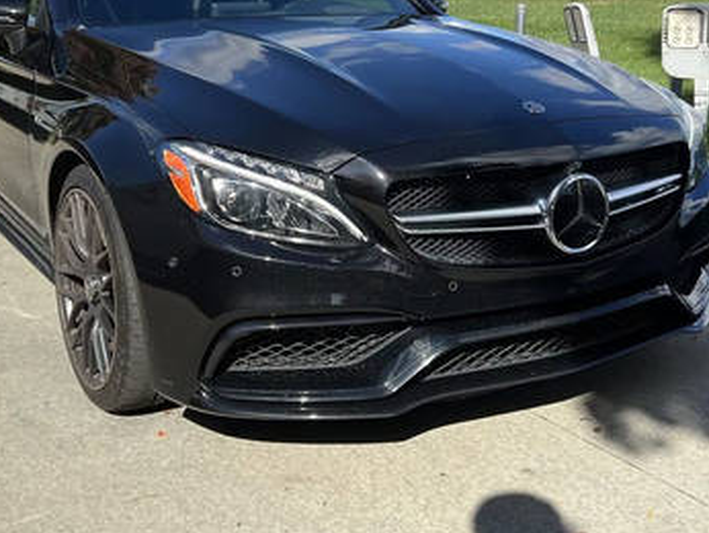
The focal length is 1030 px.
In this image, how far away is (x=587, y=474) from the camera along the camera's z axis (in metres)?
2.96

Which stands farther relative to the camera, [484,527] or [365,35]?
[365,35]

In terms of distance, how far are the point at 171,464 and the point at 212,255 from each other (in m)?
0.71

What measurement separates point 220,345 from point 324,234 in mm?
403

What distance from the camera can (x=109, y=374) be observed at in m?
3.16

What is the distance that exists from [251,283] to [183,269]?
0.69 feet

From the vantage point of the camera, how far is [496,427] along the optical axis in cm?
324

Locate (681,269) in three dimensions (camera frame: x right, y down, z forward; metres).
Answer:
(1.00, 0.01, 3.19)

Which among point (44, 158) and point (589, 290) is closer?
point (589, 290)

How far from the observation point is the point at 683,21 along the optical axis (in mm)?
5282

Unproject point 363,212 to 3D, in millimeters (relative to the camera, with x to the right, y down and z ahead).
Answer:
(23, -140, 2649)

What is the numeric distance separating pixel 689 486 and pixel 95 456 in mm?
1683

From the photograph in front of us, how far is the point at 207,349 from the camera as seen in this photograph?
2.74m

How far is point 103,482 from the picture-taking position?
2.91m

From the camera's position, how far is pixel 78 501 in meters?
2.82

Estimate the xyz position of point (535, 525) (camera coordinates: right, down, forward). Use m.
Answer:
(0.46, 0.66, 2.72)

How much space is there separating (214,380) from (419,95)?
1.00m

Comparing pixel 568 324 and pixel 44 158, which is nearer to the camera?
pixel 568 324

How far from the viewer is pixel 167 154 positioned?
9.11 feet

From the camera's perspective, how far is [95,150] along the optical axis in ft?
10.1

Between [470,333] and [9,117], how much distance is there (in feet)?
7.25
